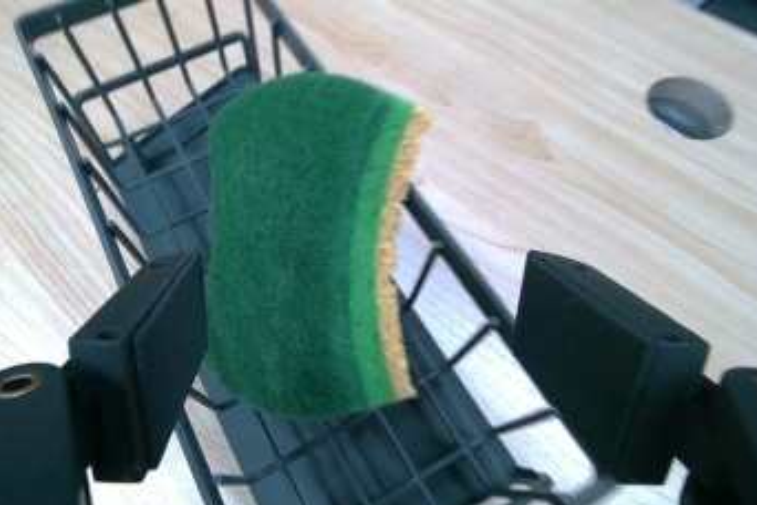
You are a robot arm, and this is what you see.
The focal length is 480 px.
What's nearer the camera in this picture, the green scouring sponge or the basket?
green scouring sponge

How long would the green scouring sponge be if I held it up to a ruler (cm)? No need to be exact. Just the number.
10

what's the real distance the basket located at (410,466) to the green scouring sponge located at (315,136)
Use cm. No need to be exact. Just the number.
12

